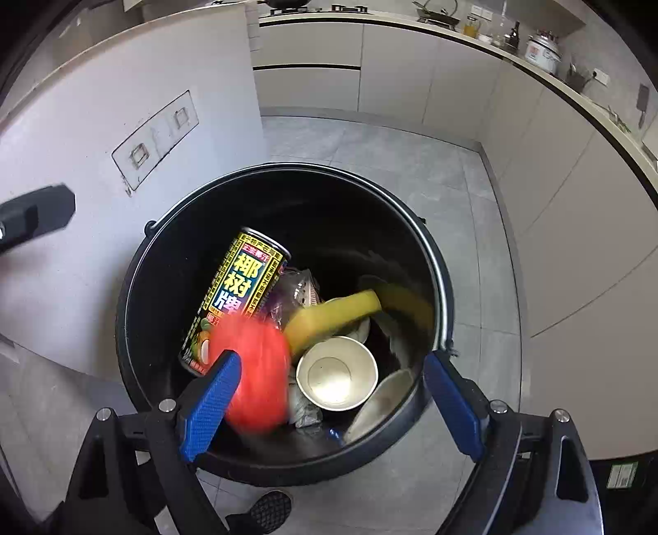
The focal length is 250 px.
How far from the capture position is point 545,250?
67.8 cm

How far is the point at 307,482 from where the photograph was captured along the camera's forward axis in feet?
0.314

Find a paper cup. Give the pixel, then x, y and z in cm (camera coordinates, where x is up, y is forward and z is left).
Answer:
(337, 373), at (-8.3, 22.4, -0.6)

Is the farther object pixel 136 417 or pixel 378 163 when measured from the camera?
pixel 378 163

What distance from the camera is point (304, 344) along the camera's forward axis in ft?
0.711

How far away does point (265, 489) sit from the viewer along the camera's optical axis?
1.898 feet

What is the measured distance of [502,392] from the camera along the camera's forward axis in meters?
0.705

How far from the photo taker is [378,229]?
0.681 feet

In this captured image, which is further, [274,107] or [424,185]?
[274,107]

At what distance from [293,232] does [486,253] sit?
40.63 inches

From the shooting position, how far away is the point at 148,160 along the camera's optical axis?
27.1 centimetres

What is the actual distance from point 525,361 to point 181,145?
117.4 centimetres

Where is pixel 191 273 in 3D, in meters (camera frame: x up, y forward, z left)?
(0.010, 0.225, 0.140)

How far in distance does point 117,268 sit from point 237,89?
17.30 inches

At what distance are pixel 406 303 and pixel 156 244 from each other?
22.0cm

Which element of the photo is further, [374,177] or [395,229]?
[374,177]

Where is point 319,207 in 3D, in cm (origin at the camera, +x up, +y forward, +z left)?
(7.1, 22.8, 1.1)

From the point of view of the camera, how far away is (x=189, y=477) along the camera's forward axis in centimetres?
4.1
